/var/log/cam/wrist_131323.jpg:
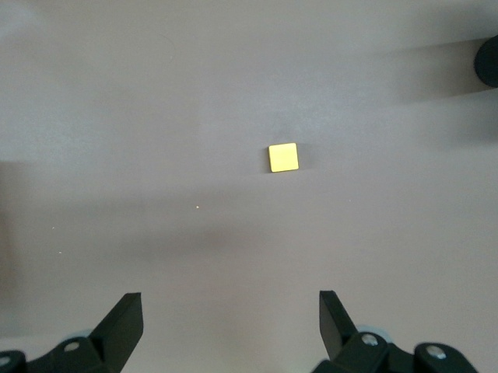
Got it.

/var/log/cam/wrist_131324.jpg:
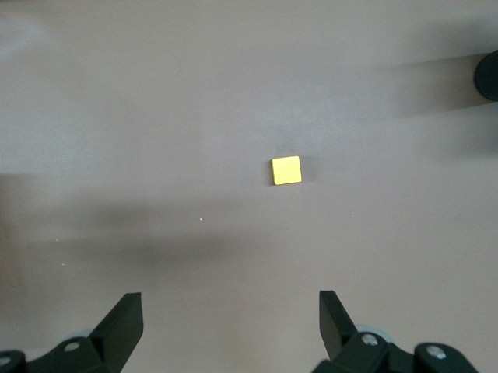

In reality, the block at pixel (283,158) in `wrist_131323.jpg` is fifty-four millimetres wide.
